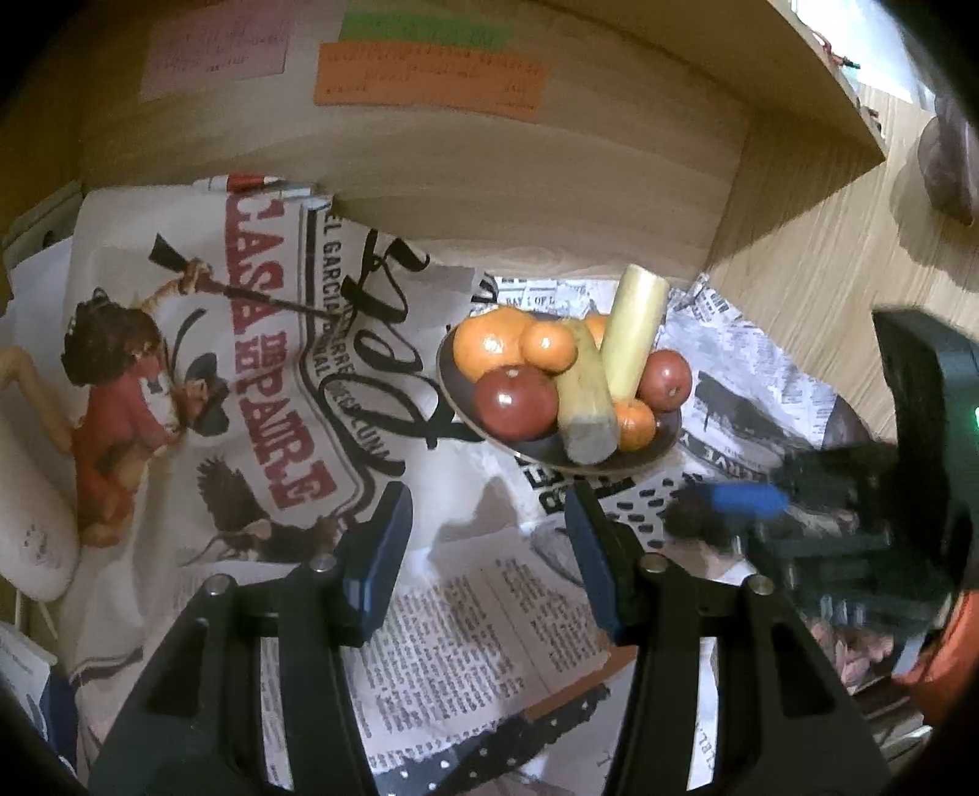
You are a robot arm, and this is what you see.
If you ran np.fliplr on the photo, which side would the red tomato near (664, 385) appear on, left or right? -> left
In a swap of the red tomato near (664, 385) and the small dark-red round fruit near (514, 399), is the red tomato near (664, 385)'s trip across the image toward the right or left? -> left
